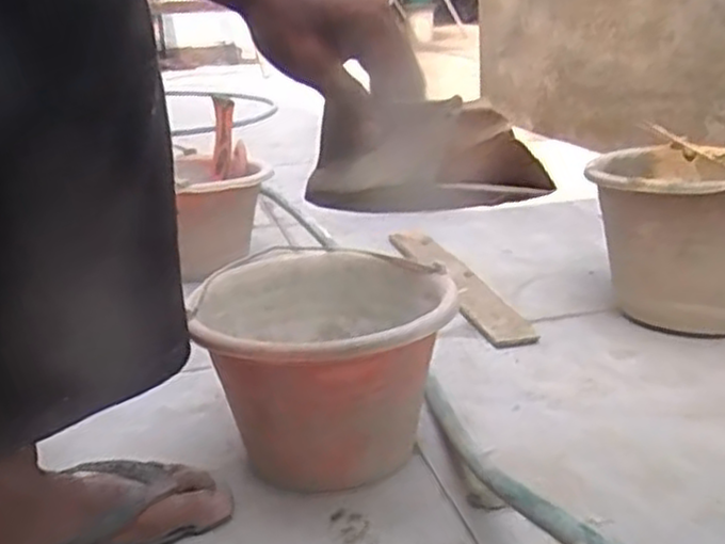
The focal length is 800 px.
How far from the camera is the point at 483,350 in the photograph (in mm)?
953

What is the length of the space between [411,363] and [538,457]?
157 mm

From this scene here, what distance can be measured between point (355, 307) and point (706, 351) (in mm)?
433

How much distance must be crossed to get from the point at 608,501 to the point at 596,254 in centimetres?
86.0

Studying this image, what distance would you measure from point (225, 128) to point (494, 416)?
662 mm

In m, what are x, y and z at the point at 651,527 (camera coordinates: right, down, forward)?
(0.231, 0.204, 0.634)

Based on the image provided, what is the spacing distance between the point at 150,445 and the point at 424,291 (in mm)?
316

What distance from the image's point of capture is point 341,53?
45.5cm

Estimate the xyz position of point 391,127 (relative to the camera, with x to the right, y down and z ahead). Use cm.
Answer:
(1.7, -8.3, 45.9)

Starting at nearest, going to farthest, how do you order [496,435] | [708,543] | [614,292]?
1. [708,543]
2. [496,435]
3. [614,292]

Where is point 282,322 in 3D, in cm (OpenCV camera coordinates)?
(-8.0, 5.1, 80.4)

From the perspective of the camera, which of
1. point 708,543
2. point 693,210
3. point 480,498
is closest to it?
point 708,543

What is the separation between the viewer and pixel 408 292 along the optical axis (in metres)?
0.80

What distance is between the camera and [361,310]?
32.92 inches

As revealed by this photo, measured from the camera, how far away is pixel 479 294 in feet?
3.62

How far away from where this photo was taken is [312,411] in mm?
693

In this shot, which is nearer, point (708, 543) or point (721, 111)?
point (708, 543)

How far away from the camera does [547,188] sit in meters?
0.45

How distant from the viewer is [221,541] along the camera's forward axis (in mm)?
652

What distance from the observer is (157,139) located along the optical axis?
1.925ft

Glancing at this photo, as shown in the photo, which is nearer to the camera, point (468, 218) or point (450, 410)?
point (450, 410)

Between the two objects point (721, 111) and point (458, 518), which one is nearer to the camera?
point (458, 518)

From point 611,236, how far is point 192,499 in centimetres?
62.5
